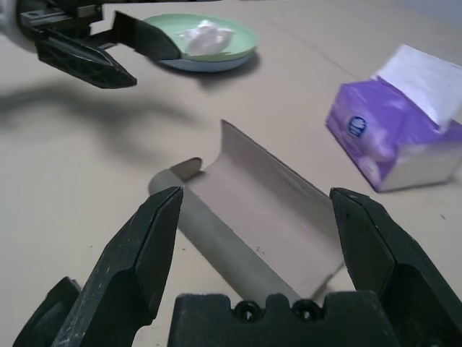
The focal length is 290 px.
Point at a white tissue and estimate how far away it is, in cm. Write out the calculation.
Position in the image: (209, 39)
Opposite edges: (201, 22), (214, 53)
Apparent size = √((214 − 201)² + (53 − 22)²) = 34 px
Real size ≈ 4.4 cm
Distance from the camera = focal length × real size ÷ apparent size = 290 × 4.4 ÷ 34 = 37.5 cm
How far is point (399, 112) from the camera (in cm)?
27.7
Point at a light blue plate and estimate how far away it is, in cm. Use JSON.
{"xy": [182, 64], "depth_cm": 38.8}
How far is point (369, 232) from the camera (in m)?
0.09
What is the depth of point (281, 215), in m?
0.26
